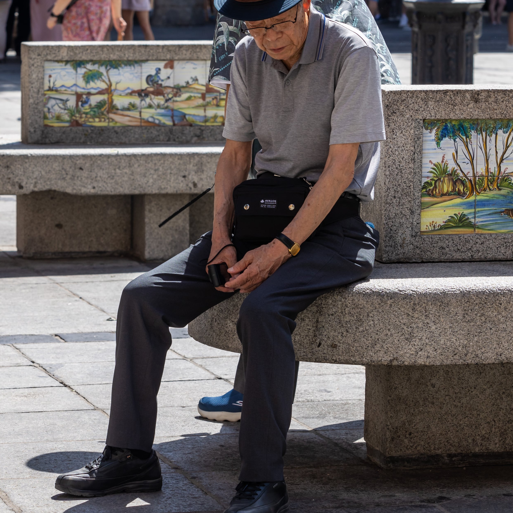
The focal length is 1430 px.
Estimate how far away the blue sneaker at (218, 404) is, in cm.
481.6
